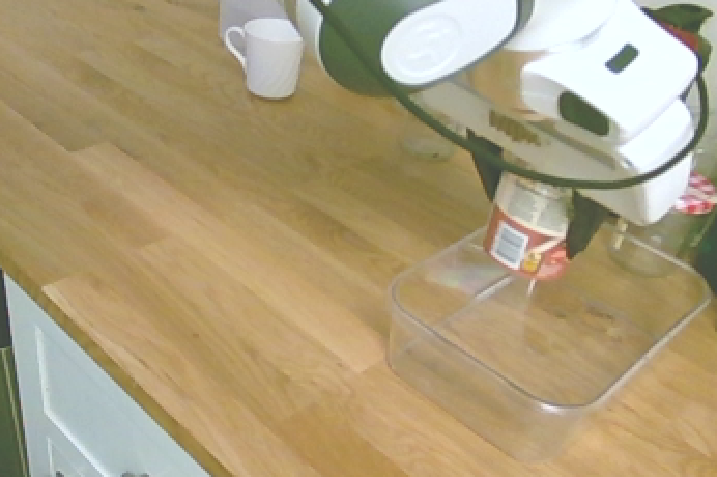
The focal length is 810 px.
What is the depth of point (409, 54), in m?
0.387
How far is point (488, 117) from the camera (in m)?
0.550
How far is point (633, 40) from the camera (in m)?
0.441
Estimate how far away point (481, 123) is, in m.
0.562
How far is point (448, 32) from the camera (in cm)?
38.2
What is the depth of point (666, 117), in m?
0.448
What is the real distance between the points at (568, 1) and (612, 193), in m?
0.136
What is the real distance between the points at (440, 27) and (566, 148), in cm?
16.7
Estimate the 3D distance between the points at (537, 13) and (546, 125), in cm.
10.7
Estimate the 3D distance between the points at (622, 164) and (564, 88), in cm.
6.7
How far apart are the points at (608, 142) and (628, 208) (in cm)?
6.1
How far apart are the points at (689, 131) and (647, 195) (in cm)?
4.1
